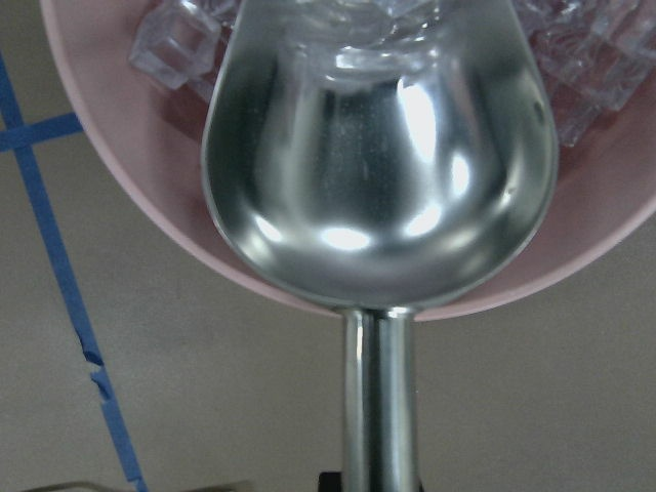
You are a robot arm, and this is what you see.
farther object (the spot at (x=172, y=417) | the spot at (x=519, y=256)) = the spot at (x=172, y=417)
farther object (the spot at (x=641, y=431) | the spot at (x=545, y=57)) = the spot at (x=641, y=431)
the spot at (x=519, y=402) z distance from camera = 25.0 cm
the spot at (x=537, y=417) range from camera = 25.1 cm
